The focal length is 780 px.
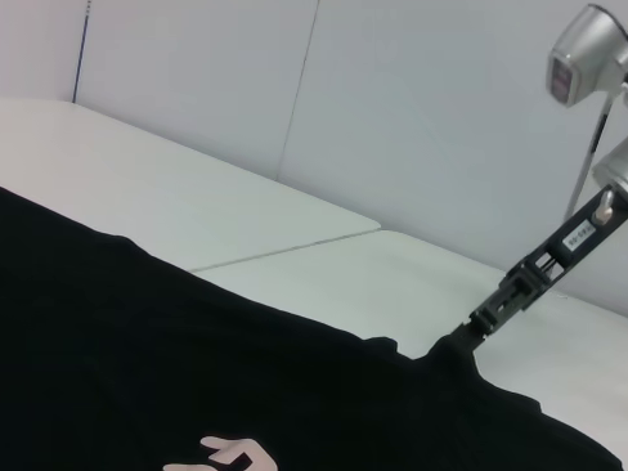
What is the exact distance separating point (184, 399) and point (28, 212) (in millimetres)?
293

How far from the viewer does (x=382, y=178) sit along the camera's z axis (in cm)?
95.9

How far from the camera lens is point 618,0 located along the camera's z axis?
0.800m

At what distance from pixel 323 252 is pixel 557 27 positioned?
0.345 meters

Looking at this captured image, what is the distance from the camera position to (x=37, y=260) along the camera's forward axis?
0.562 meters

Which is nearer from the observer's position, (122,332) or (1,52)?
(122,332)

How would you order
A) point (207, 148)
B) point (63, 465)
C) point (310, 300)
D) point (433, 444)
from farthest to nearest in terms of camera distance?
1. point (207, 148)
2. point (310, 300)
3. point (433, 444)
4. point (63, 465)

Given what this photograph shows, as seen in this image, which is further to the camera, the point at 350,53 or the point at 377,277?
the point at 350,53

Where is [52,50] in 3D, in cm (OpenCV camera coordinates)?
(-37.1, -26.2, 112.0)

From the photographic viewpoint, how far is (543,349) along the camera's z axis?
674mm

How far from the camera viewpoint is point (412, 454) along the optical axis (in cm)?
43.2

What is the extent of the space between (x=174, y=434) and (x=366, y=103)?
63.2 centimetres

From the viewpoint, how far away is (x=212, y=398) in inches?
17.37

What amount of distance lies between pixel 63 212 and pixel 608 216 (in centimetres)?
44.9

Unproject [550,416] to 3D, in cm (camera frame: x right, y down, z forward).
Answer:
(16.2, 12.5, 54.3)

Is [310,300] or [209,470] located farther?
[310,300]

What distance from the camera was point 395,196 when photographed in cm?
95.5

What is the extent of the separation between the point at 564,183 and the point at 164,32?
577mm

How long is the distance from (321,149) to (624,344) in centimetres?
43.3

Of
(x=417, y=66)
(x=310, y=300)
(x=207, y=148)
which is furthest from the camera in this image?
(x=207, y=148)

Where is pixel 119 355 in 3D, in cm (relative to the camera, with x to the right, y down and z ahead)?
(-11.4, 7.1, 46.1)

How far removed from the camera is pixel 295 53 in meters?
0.993

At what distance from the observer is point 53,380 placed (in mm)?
417
